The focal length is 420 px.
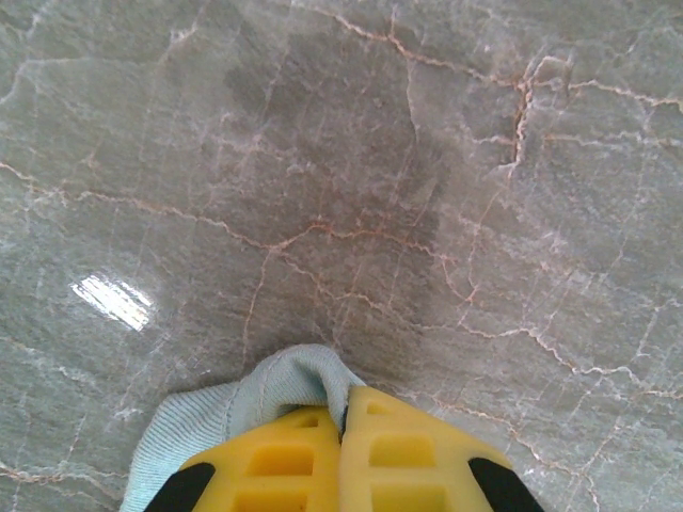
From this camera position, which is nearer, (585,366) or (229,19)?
(229,19)

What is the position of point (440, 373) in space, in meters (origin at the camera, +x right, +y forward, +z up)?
(0.024, 0.095, -0.026)

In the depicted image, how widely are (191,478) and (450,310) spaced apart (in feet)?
0.191

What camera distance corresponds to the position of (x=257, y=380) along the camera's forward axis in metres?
0.084

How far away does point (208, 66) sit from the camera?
0.237 feet

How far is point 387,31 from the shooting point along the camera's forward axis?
72 millimetres

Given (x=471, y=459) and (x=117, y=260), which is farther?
(x=117, y=260)

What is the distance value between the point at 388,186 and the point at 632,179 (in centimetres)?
4.8

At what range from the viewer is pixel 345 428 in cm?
6.8

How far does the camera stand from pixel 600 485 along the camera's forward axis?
0.109 meters

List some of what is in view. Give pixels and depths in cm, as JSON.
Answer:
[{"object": "light blue t-shirt", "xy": [272, 392], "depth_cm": 8.0}]

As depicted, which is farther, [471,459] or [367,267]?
[367,267]

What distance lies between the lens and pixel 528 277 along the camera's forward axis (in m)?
0.088

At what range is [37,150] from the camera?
0.247 feet

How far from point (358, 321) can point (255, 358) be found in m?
0.024

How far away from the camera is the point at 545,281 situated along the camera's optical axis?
0.089 m

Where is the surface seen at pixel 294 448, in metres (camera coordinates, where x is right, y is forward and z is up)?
(-0.007, 0.065, -0.030)

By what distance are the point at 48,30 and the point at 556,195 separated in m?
0.096
